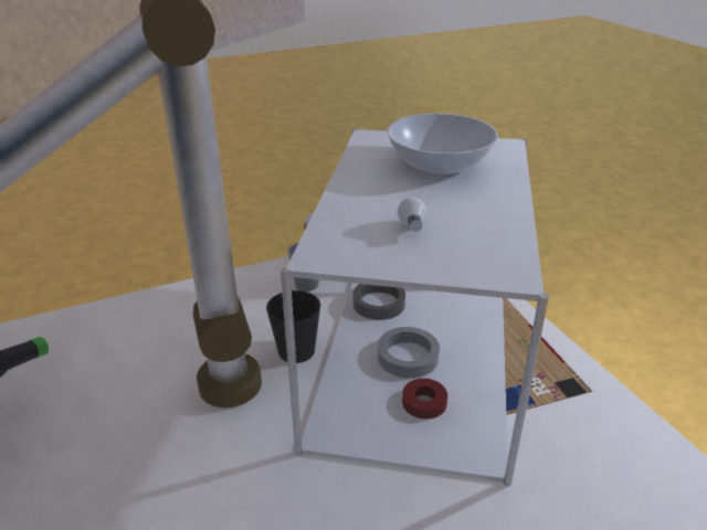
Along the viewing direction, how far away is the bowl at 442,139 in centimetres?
~103.2 centimeters

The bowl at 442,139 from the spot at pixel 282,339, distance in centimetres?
~41.9 centimeters

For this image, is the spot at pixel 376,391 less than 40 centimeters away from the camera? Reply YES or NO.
NO

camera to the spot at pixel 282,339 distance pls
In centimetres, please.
~104.0 centimeters

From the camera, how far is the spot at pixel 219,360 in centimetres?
~93.7 centimeters

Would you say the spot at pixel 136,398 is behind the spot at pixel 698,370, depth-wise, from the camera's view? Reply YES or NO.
NO

